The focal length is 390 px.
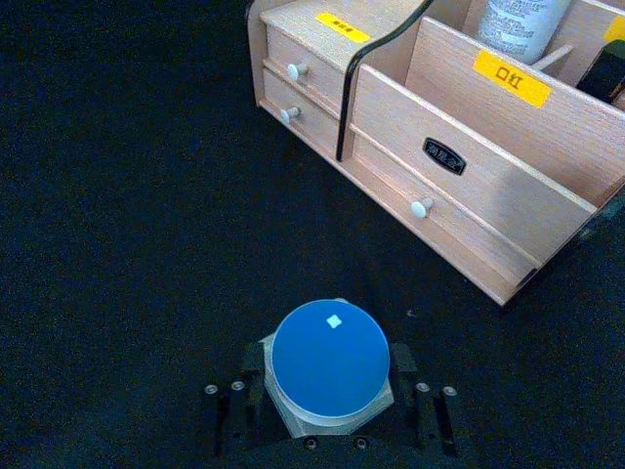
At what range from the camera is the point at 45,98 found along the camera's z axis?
361 millimetres

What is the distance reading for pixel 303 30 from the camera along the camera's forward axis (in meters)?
0.29

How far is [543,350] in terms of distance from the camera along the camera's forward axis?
232mm

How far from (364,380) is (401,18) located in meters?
0.28

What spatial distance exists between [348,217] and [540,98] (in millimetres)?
142

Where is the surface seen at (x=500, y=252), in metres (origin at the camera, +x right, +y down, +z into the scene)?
(0.119, 0.011, 0.239)

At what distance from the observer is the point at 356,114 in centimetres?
27.5

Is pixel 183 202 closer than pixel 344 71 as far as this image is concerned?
No

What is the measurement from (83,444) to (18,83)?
353 mm

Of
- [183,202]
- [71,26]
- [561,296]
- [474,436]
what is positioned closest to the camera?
[474,436]

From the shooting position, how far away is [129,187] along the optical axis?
0.983ft

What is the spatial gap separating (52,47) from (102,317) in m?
0.34

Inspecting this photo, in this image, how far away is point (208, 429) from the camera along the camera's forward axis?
0.12 m

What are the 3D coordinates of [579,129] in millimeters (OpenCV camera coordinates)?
(153, -60, 217)

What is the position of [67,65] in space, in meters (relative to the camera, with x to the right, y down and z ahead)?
(-0.250, -0.174, 0.393)

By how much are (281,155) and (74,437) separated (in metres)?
0.23

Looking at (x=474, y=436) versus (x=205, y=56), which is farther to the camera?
(x=205, y=56)

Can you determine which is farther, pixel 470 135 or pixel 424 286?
pixel 424 286

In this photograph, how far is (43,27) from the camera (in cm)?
43.5

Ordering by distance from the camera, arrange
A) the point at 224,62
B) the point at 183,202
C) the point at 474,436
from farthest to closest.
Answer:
the point at 224,62 > the point at 183,202 > the point at 474,436

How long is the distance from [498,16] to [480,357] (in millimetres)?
207

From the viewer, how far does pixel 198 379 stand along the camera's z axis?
0.714 ft

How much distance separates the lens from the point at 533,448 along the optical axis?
20.1 cm
